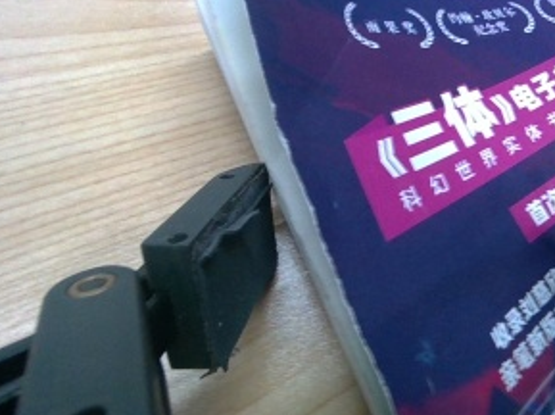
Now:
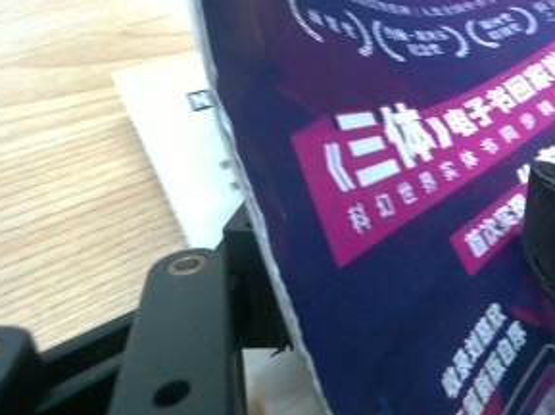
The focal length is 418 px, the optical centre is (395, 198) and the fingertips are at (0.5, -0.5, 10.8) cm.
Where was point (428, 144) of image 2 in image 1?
[491, 121]
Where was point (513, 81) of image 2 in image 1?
out of view
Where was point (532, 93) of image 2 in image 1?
out of view
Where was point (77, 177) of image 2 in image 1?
[151, 108]
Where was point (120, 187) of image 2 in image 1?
[193, 121]
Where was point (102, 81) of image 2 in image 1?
[175, 19]
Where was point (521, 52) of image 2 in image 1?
out of view
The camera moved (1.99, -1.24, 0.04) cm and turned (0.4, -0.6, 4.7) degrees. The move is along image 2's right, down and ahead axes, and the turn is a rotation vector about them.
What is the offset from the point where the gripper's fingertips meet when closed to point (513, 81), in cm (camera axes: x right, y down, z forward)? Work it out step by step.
Same point in image 1: out of view, so can't triangulate
Depth ≈ 13.7 cm
Right of the camera = (x − centre x) × depth / focal length = (513 − 395) × 13.7 / 418 = 3.9 cm
Down from the camera = (y − centre y) × depth / focal length = (81 − 198) × 13.7 / 418 = -3.8 cm
From the fingertips = (right, down, depth) − fingertips = (3.9, -3.8, 13.7) − (0.5, -0.5, 10.8) = (3.4, -3.3, 2.9) cm
If I closed now, would that point be between the fingertips? no
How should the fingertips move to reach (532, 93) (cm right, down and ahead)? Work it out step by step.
Same point in image 1: out of view, so can't triangulate
Depth ≈ 13.6 cm
Right of the camera = (x − centre x) × depth / focal length = (532 − 395) × 13.6 / 418 = 4.5 cm
Down from the camera = (y − centre y) × depth / focal length = (93 − 198) × 13.6 / 418 = -3.4 cm
From the fingertips = (right, down, depth) − fingertips = (4.5, -3.4, 13.6) − (0.5, -0.5, 10.8) = (4.0, -2.9, 2.8) cm
If I closed now, would that point be between the fingertips? no
